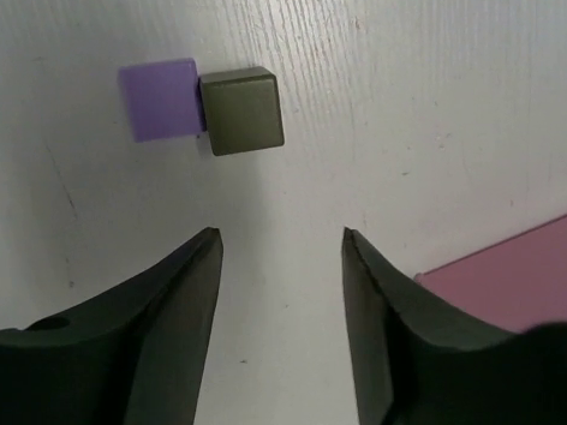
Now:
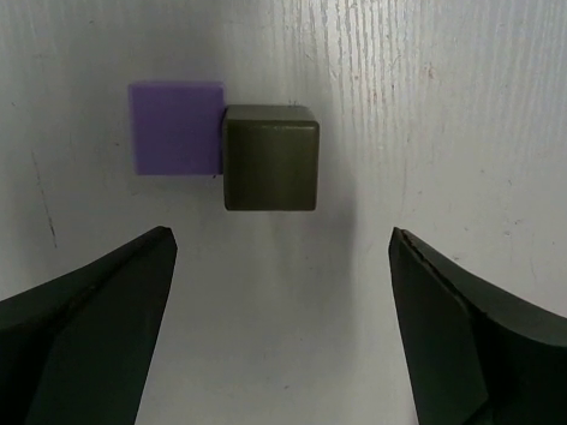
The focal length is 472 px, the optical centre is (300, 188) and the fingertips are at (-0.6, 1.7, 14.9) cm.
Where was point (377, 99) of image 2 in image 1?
[319, 52]
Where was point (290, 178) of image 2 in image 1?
[260, 123]
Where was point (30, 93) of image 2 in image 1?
[35, 90]
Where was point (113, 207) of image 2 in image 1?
[119, 174]
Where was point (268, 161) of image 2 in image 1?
[241, 113]
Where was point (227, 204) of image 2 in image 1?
[215, 152]
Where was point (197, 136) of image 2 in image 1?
[181, 103]
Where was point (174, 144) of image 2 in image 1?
[163, 113]
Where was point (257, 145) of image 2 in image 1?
[231, 101]
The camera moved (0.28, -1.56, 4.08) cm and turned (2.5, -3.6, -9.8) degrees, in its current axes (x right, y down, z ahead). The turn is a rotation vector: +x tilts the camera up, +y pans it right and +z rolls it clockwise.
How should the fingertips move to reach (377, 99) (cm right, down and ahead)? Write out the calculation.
Same point in image 1: (319, 52)
Lens distortion: small
Without the rotation = (319, 52) rotated by (-2.5, 3.6, 9.8) degrees = (369, 81)
Shift in y = 81 - 99 = -18 px
Pixels from centre = 81 - 188 = -107 px
Depth = (focal length * move down - pixels from centre * move ahead) / shift = (472 * (-1.56) - (-107) * 4.08) / (-18) = (-736.32 - (-436.56)) / (-18) = -299.76 / (-18) = 16.7 cm
Right of the camera = (x - centre x) * depth / focal length = (377 - 300) * 16.7 / 472 = 2.7 cm
Down from the camera = (y - centre y) * depth / focal length = (99 - 188) * 16.7 / 472 = -3.1 cm
Offset = (right, down, depth) - fingertips = (2.7, -3.1, 16.7) - (-0.6, 1.7, 14.9) = (3.3, -4.8, 1.8) cm
Would the fingertips close on that exact spot? no
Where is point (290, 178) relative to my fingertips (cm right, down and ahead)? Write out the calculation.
Same point in image 1: (260, 123)
Lens distortion: small
Without the rotation = (260, 123) rotated by (-2.5, 3.6, 9.8) degrees = (300, 141)
Shift in y = 141 - 178 = -37 px
Pixels from centre = 141 - 188 = -47 px
Depth = (focal length * move down - pixels from centre * move ahead) / shift = (472 * (-1.56) - (-47) * 4.08) / (-37) = (-736.32 - (-191.76)) / (-37) = -544.56 / (-37) = 14.7 cm
Right of the camera = (x - centre x) * depth / focal length = (290 - 300) * 14.7 / 472 = -0.3 cm
Down from the camera = (y - centre y) * depth / focal length = (178 - 188) * 14.7 / 472 = -0.3 cm
Offset = (right, down, depth) - fingertips = (-0.3, -0.3, 14.7) - (-0.6, 1.7, 14.9) = (0.3, -2.0, -0.2) cm
Would the fingertips close on that exact spot? maybe
